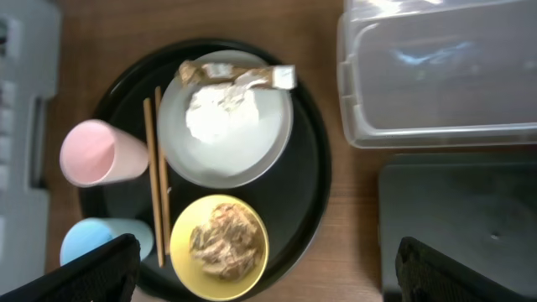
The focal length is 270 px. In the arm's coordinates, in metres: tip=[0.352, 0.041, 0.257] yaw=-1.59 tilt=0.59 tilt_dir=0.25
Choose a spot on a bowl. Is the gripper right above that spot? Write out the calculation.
Bowl: pixel (215, 289)
Going straight down, the gripper lands at: (302, 206)
Offset right in the picture ~ -0.101 m
Offset up in the picture ~ -0.096 m
Picture right, in the arm's axes = (cos(yaw), sin(yaw)) = (cos(-1.59), sin(-1.59)) = (-0.019, -1.000)
Picture up, in the arm's axes = (-sin(yaw), cos(yaw)) = (1.000, -0.019)
Move = offset right * picture right + offset up * picture up = -0.101 * (-0.019, -1.000) + (-0.096) * (1.000, -0.019) = (-0.094, 0.103) m
New position = tip + move = (0.352, 0.041) + (-0.094, 0.103) = (0.258, 0.144) m
Length of the move = sqrt((-0.094)**2 + 0.103**2) = 0.139 m
Lined up (within 0.02 m)? 0.139 >= 0.02, so no
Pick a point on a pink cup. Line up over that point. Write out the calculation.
Pink cup: pixel (103, 155)
Going straight down, the gripper lands at: (302, 206)
Offset right in the picture ~ -0.258 m
Offset up in the picture ~ 0.064 m
Picture right, in the arm's axes = (cos(yaw), sin(yaw)) = (cos(-1.59), sin(-1.59)) = (-0.019, -1.000)
Picture up, in the arm's axes = (-sin(yaw), cos(yaw)) = (1.000, -0.019)
Move = offset right * picture right + offset up * picture up = -0.258 * (-0.019, -1.000) + 0.064 * (1.000, -0.019) = (0.069, 0.257) m
New position = tip + move = (0.352, 0.041) + (0.069, 0.257) = (0.421, 0.298) m
Length of the move = sqrt(0.069**2 + 0.257**2) = 0.266 m
Lined up before moving (within 0.02 m)? 0.266 >= 0.02, so no
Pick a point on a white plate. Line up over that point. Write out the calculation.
White plate: pixel (221, 164)
Going straight down, the gripper lands at: (302, 206)
Offset right in the picture ~ -0.111 m
Offset up in the picture ~ 0.055 m
Picture right, in the arm's axes = (cos(yaw), sin(yaw)) = (cos(-1.59), sin(-1.59)) = (-0.019, -1.000)
Picture up, in the arm's axes = (-sin(yaw), cos(yaw)) = (1.000, -0.019)
Move = offset right * picture right + offset up * picture up = -0.111 * (-0.019, -1.000) + 0.055 * (1.000, -0.019) = (0.057, 0.110) m
New position = tip + move = (0.352, 0.041) + (0.057, 0.110) = (0.409, 0.151) m
Length of the move = sqrt(0.057**2 + 0.110**2) = 0.124 m
Lined up before moving (within 0.02 m)? 0.124 >= 0.02, so no
